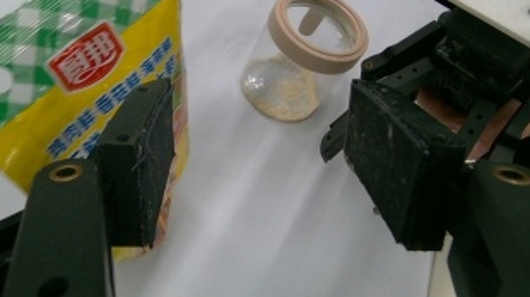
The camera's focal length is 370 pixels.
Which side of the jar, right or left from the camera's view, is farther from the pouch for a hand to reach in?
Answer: right
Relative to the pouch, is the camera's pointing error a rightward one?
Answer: yes
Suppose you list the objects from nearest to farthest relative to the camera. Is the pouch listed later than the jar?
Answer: no
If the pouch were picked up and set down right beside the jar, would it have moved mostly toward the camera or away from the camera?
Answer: away from the camera
